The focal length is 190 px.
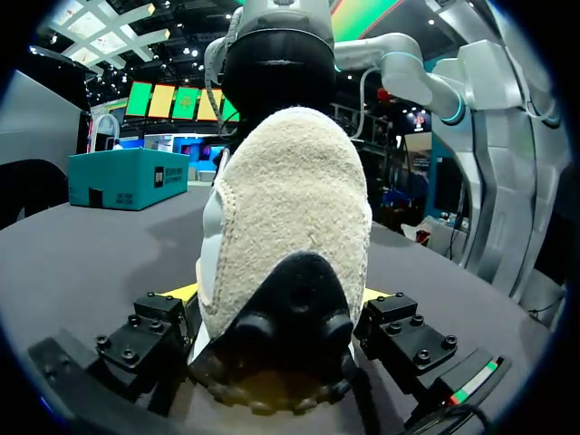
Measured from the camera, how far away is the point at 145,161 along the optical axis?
33.6cm

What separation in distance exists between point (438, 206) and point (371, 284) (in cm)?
129.8

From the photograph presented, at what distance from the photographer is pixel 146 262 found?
16.5 cm

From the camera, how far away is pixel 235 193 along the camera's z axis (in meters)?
0.061

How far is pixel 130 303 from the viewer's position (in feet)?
0.337

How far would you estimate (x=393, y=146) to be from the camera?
2.713 meters

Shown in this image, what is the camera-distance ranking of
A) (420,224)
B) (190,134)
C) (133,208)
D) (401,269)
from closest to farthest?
(401,269) → (133,208) → (420,224) → (190,134)

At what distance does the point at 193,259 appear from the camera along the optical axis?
0.195m

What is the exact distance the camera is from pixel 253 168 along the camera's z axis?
0.202 feet

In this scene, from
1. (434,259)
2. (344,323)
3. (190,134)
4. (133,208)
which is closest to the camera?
(344,323)

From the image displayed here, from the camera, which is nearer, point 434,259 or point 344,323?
point 344,323

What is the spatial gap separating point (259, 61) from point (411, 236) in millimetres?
2409

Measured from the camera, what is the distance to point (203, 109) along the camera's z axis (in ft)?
14.449

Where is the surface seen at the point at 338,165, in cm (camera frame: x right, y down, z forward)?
(1.9, -1.8, 6.3)

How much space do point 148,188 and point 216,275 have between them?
0.442 m

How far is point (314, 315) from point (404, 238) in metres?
0.425

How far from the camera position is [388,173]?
257.5 centimetres

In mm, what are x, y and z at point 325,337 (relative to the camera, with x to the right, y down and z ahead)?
(13, 37, 49)

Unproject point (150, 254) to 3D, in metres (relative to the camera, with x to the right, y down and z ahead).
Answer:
(-0.158, 0.044, 0.185)

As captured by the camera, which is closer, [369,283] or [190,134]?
[369,283]

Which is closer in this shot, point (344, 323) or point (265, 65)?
point (344, 323)

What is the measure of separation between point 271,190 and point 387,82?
1.647 ft

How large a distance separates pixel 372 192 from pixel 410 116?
2.311 meters
